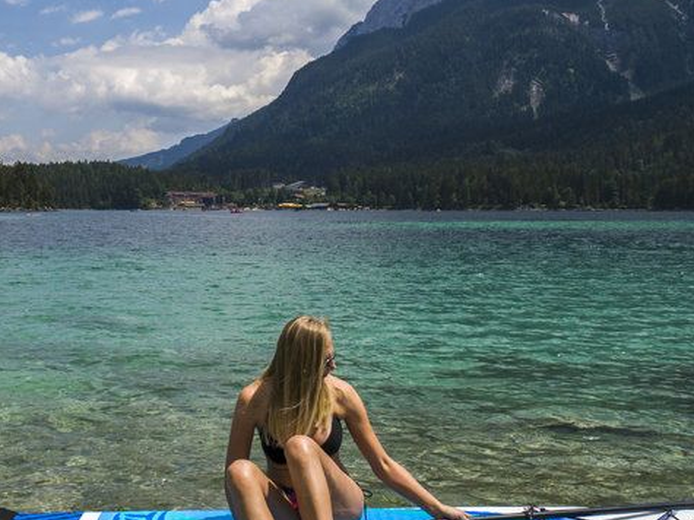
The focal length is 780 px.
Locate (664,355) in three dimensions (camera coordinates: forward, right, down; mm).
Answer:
(23843, 8728, 2660)

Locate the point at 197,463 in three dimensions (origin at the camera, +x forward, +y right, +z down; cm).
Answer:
(1243, -240, 327)

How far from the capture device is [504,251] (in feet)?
241

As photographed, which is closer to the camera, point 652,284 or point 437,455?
point 437,455

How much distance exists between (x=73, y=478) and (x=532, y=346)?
54.5ft

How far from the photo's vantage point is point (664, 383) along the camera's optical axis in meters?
19.9

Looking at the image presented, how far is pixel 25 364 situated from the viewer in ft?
66.4

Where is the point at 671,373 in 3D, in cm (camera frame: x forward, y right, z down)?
(2123, 793, 280)

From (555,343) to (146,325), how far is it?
1401 cm

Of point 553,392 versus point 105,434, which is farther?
point 553,392

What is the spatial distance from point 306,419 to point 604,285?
40085 millimetres

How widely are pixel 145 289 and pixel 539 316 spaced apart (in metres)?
20.3

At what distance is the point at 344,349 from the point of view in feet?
78.7

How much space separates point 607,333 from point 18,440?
67.1 feet

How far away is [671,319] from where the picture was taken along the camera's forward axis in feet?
104

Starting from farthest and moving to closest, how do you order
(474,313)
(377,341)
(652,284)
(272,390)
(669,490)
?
(652,284), (474,313), (377,341), (669,490), (272,390)

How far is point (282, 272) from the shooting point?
175 feet

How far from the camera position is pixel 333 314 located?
32.2 m

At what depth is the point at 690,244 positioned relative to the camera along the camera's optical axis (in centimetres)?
8311

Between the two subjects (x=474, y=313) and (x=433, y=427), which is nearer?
(x=433, y=427)

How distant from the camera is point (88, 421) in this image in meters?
14.7

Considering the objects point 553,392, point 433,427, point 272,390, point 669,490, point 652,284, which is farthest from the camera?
point 652,284

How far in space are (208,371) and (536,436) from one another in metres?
8.78
